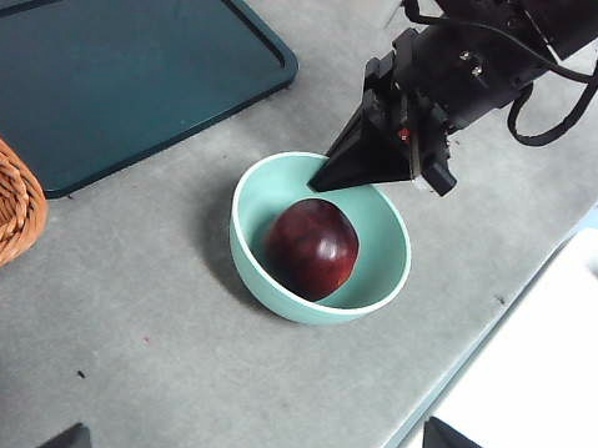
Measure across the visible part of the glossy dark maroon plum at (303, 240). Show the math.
Physical size ≈ 5.9 cm
Edges: (279, 216), (344, 281)
Size in the image = sqrt((344 - 279)^2 + (281 - 216)^2) = 92 px
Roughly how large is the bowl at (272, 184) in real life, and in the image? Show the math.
Physical size ≈ 11.7 cm
Edges: (230, 238), (407, 238)
Size in the image = 407 - 230 = 177 px
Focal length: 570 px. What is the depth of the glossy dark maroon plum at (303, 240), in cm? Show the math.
Distance = focal length * physical size / size in the image = 570 * 5.9 / 92 = 36.6 cm
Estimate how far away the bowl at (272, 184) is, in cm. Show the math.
Distance = focal length * physical size / size in the image = 570 * 11.7 / 177 = 37.7 cm
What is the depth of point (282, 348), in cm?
37.1
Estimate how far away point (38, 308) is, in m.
0.33
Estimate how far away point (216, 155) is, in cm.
42.5
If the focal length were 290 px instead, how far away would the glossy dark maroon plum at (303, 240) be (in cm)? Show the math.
Distance = focal length * physical size / size in the image = 290 * 5.9 / 92 = 18.6 cm
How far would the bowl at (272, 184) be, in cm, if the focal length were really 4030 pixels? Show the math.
Distance = focal length * physical size / size in the image = 4030 * 11.7 / 177 = 266.4 cm
